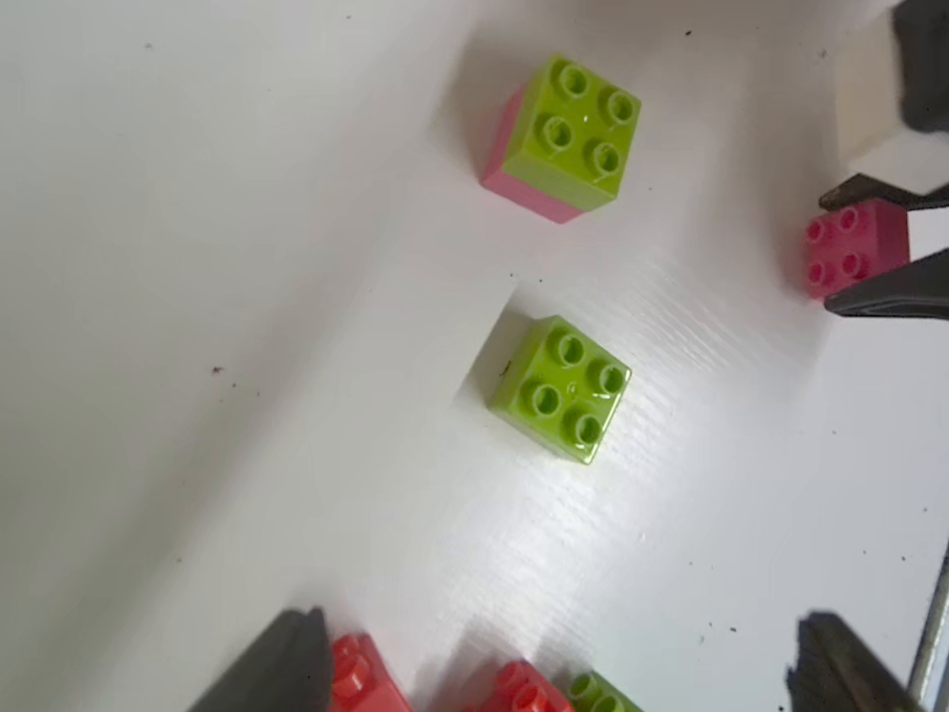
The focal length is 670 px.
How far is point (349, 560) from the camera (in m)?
0.189
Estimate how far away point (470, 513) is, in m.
0.205
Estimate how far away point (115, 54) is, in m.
0.180
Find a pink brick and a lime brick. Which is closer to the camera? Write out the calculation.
Pink brick: pixel (856, 240), depth ≈ 25.5 cm
Lime brick: pixel (560, 391), depth ≈ 20.1 cm
Comparison: 20.1 < 25.5
Closer to the camera: lime brick
